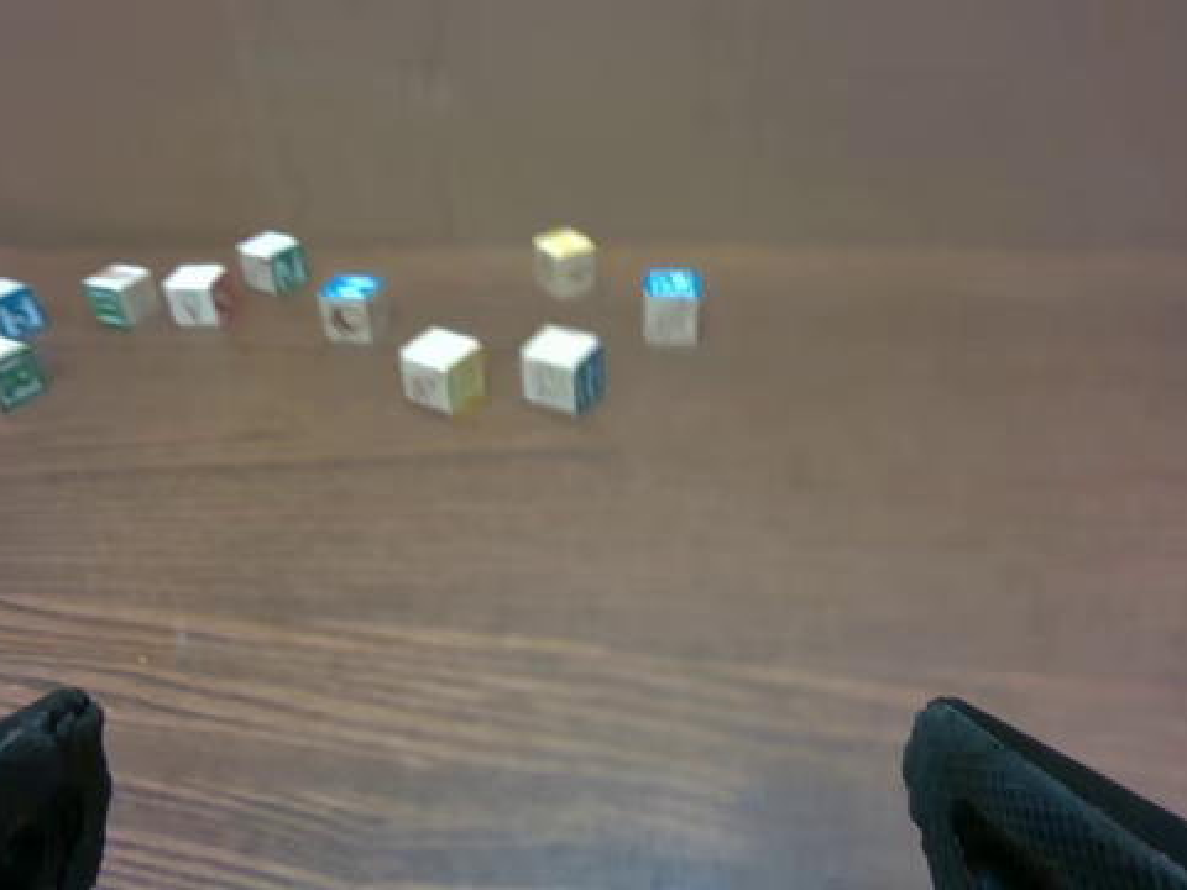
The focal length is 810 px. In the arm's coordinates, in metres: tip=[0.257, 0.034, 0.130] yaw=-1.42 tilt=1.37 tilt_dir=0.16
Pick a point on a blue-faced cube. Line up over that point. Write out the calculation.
Blue-faced cube: pixel (562, 374)
Spot straight below the gripper: below the picture
Gap right in the picture ≈ 0.009 m
Gap up in the picture ≈ 0.286 m
Picture right, in the arm's axes = (cos(yaw), sin(yaw)) = (cos(-1.42), sin(-1.42)) = (0.150, -0.989)
Picture up, in the arm's axes = (-sin(yaw), cos(yaw)) = (0.989, 0.150)
Move = gap right × picture right + gap up × picture up = 0.009 × (0.150, -0.989) + 0.286 × (0.989, 0.150) = (0.284, 0.034) m
Target = tip + move = (0.257, 0.034) + (0.284, 0.034) = (0.541, 0.068) m
Length of the move = √(0.284² + 0.034²) = 0.286 m
Lined up before moving (within 0.02 m)? 0.286 ≥ 0.02, so no
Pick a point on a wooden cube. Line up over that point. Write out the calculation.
Wooden cube: pixel (441, 357)
Spot straight below the gripper: below the picture
Gap right in the picture ≈ -0.051 m
Gap up in the picture ≈ 0.295 m
Picture right, in the arm's axes = (cos(yaw), sin(yaw)) = (cos(-1.42), sin(-1.42)) = (0.150, -0.989)
Picture up, in the arm's axes = (-sin(yaw), cos(yaw)) = (0.989, 0.150)
Move = gap right × picture right + gap up × picture up = -0.051 × (0.150, -0.989) + 0.295 × (0.989, 0.150) = (0.284, 0.095) m
Target = tip + move = (0.257, 0.034) + (0.284, 0.095) = (0.541, 0.129) m
Length of the move = √(0.284² + 0.095²) = 0.299 m
Lined up before moving (within 0.02 m)? 0.299 ≥ 0.02, so no
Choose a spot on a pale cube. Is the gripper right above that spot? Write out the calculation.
Pale cube: pixel (562, 248)
Spot straight below the gripper: below the picture
Gap right in the picture ≈ 0.013 m
Gap up in the picture ≈ 0.415 m
Picture right, in the arm's axes = (cos(yaw), sin(yaw)) = (cos(-1.42), sin(-1.42)) = (0.150, -0.989)
Picture up, in the arm's axes = (-sin(yaw), cos(yaw)) = (0.989, 0.150)
Move = gap right × picture right + gap up × picture up = 0.013 × (0.150, -0.989) + 0.415 × (0.989, 0.150) = (0.412, 0.049) m
Target = tip + move = (0.257, 0.034) + (0.412, 0.049) = (0.669, 0.083) m
Length of the move = √(0.412² + 0.049²) = 0.415 m
Lined up (within 0.02 m)? 0.415 ≥ 0.02, so no
